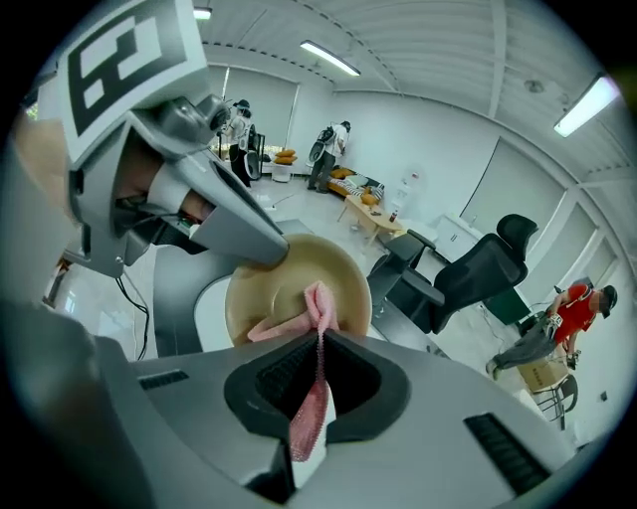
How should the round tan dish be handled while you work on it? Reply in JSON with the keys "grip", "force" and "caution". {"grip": "hold it by the rim with one gripper", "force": "gentle but firm", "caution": "keep it steady so it doesn't slip or get knocked by the other gripper"}
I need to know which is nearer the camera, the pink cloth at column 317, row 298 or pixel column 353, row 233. the pink cloth at column 317, row 298
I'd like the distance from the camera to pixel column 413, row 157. ~7.6 feet
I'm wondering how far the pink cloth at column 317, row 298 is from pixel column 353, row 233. ~7.4 feet
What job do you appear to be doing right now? It looks like a dish is being wiped with a cloth.
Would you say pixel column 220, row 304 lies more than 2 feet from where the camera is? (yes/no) no
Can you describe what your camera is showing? A fisheye view of a bright white room shows gripper jaws holding a pink cloth against a round tan dish, with another gripper device at the left, a black office chair and several people in the background.
